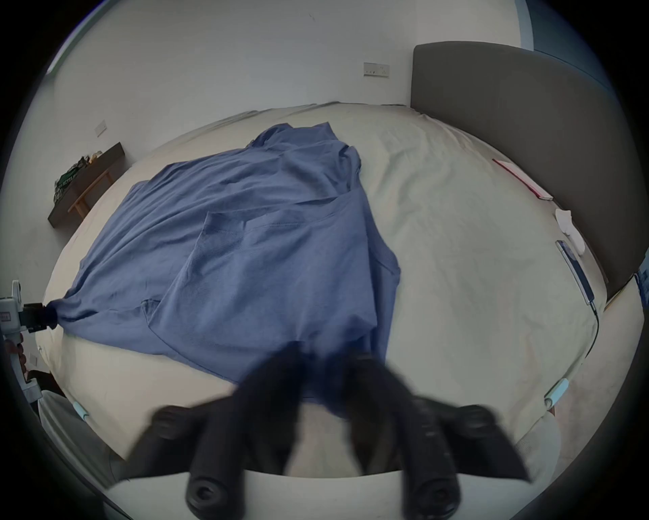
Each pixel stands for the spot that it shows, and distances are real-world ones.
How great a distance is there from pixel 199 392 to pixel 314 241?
0.18 m

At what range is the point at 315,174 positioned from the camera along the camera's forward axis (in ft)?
0.87

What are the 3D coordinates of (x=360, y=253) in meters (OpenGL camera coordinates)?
(0.032, 0.006, -0.168)

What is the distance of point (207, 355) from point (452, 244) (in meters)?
0.27

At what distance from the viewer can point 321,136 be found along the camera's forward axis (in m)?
0.38

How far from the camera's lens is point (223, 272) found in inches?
6.60

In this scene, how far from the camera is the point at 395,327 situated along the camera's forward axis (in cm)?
14.3

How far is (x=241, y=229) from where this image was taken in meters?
0.20

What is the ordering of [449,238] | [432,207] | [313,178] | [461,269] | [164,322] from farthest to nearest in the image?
[313,178] > [432,207] > [449,238] > [461,269] > [164,322]

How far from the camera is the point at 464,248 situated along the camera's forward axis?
18.8 centimetres

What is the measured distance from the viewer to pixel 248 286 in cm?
15.8

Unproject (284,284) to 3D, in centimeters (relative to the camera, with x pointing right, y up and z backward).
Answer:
(-3.5, -2.0, -16.1)

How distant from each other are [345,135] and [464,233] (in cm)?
39.1

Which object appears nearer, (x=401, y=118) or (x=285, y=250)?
(x=285, y=250)

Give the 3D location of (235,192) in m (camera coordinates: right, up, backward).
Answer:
(-0.129, 0.099, -0.248)

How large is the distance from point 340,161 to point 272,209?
0.16 meters

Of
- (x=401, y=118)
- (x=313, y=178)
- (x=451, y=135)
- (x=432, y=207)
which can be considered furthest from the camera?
(x=401, y=118)

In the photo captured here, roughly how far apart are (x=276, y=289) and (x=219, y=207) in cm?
16.1

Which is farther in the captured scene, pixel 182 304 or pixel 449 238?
pixel 449 238

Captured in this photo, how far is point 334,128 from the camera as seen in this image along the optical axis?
0.48 metres

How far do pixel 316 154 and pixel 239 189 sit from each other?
14.9 centimetres

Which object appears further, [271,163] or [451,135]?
[451,135]

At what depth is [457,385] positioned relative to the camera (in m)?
0.11
